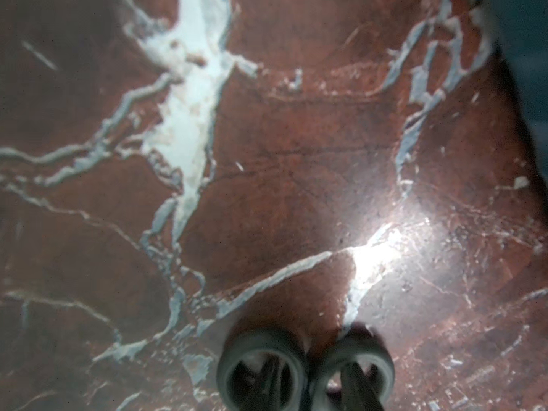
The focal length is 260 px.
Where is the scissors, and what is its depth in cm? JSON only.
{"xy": [293, 408], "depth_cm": 9.8}
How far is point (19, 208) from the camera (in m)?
0.070
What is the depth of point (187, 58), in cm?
6.2
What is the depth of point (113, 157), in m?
0.068
